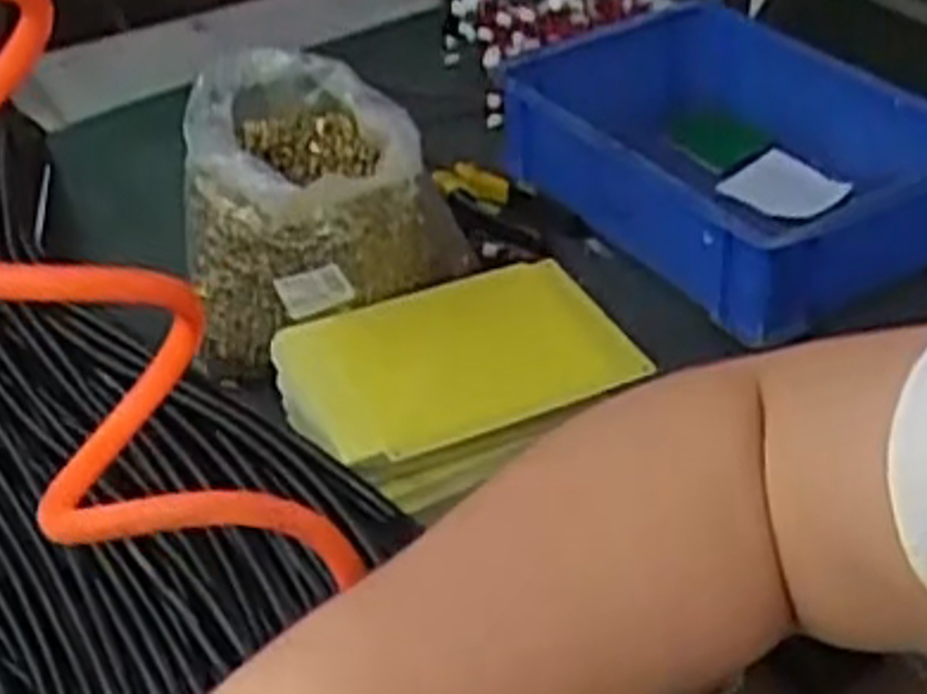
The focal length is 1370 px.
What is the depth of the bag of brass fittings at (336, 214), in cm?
82.1
